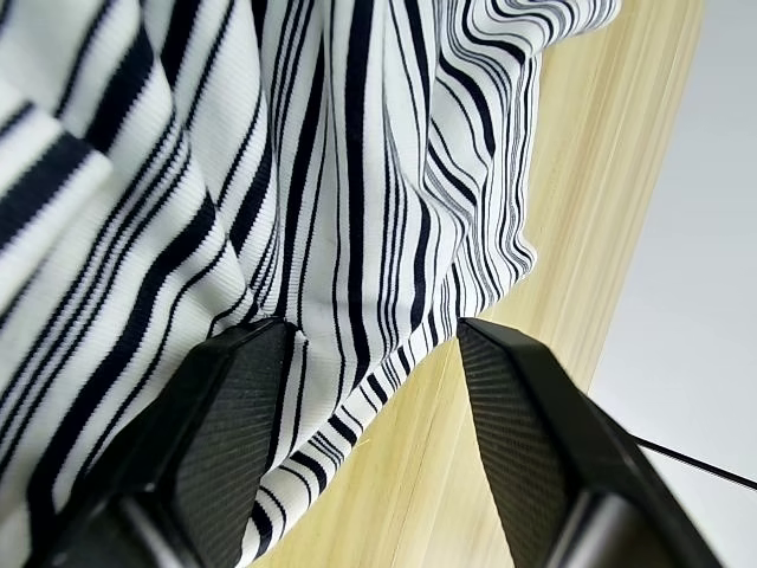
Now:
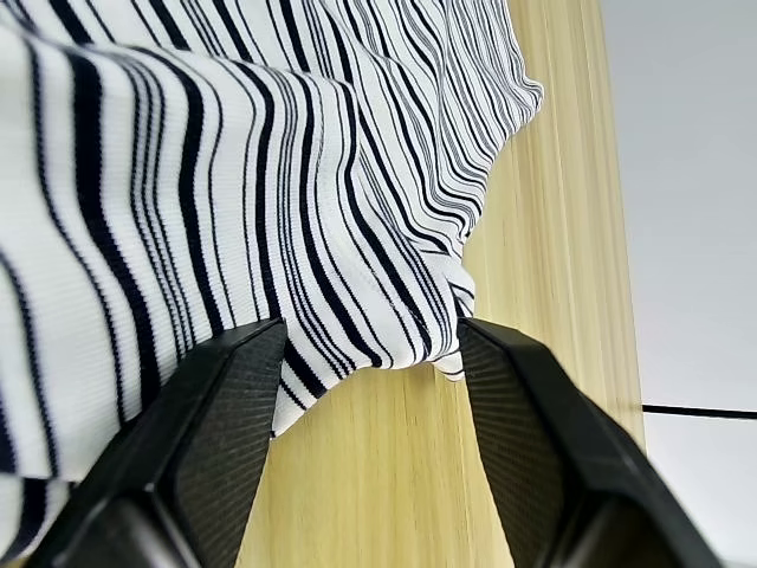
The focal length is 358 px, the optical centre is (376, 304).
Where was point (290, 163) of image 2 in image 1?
moved
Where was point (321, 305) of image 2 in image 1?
moved
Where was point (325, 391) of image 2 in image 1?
moved
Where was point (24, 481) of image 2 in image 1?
moved
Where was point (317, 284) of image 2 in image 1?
moved
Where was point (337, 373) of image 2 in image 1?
moved
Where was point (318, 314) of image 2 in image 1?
moved
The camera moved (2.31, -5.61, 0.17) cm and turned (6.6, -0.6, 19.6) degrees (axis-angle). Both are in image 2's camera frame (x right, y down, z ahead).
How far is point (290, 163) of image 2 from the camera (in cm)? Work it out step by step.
In image 1: it moved, so can't triangulate
Depth by eye ≈ 11.1 cm
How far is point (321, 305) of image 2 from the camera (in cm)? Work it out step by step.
In image 1: it moved, so can't triangulate
Depth by eye ≈ 10.9 cm
